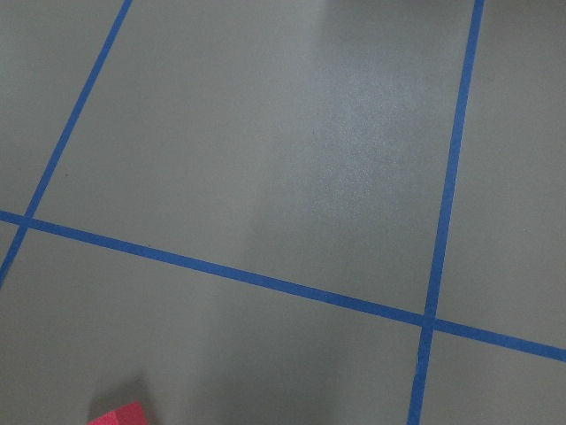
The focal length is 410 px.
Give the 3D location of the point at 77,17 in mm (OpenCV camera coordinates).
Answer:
(-246, -231, 486)

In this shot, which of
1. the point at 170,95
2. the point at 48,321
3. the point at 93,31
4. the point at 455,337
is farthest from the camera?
the point at 93,31

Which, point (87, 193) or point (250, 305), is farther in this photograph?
point (87, 193)

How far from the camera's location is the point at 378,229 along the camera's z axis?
386 millimetres

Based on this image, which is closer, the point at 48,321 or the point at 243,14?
the point at 48,321

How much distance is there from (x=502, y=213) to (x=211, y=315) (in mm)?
287

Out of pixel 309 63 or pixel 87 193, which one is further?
pixel 309 63

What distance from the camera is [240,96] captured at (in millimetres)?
439

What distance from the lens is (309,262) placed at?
1.252ft

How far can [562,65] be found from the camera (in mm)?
424

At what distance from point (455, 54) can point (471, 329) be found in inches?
11.18

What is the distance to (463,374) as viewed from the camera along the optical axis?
0.345 m

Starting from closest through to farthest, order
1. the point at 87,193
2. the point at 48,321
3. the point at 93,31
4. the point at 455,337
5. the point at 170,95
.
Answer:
1. the point at 455,337
2. the point at 48,321
3. the point at 87,193
4. the point at 170,95
5. the point at 93,31

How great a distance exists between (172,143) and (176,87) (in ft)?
0.225

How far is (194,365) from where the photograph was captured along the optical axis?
36.1 cm

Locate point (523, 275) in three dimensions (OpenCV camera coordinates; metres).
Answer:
(0.216, 0.058, 0.365)

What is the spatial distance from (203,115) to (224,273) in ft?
0.560

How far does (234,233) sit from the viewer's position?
394 millimetres

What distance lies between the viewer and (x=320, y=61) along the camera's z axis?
445 millimetres

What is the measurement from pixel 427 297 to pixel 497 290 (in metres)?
0.062

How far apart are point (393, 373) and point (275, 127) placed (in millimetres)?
259

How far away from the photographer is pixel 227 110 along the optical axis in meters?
0.435

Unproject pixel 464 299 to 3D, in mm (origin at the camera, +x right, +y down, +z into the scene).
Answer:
(161, 79, 363)
